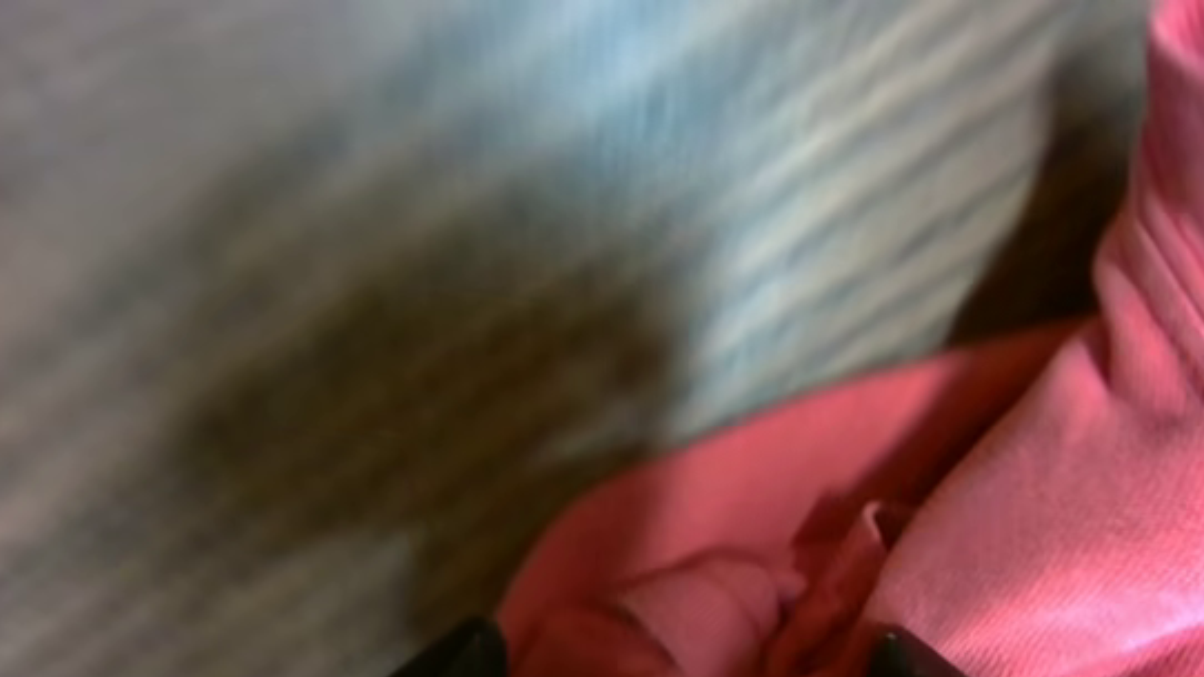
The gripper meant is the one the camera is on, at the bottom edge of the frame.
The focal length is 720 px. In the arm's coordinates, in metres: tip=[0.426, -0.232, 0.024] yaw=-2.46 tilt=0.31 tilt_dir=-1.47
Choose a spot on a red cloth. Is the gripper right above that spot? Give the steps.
Red cloth: at (1091, 498)
Going straight down, the gripper lands at: (679, 639)
Offset right in the picture ≈ 0.057 m
Offset up in the picture ≈ 0.019 m
Picture right, in the arm's axes = (cos(yaw), sin(yaw)) = (cos(-2.46), sin(-2.46)) = (-0.777, -0.630)
Picture up, in the arm's axes = (-sin(yaw), cos(yaw)) = (0.630, -0.777)
Move = offset right × picture right + offset up × picture up = 0.057 × (-0.777, -0.630) + 0.019 × (0.630, -0.777) = (-0.032, -0.051) m
Target = tip + move = (0.426, -0.232) + (-0.032, -0.051) = (0.394, -0.283) m
Length of the move = √((-0.032)² + (-0.051)²) = 0.060 m
Lined up (within 0.02 m)? 0.060 ≥ 0.02, so no
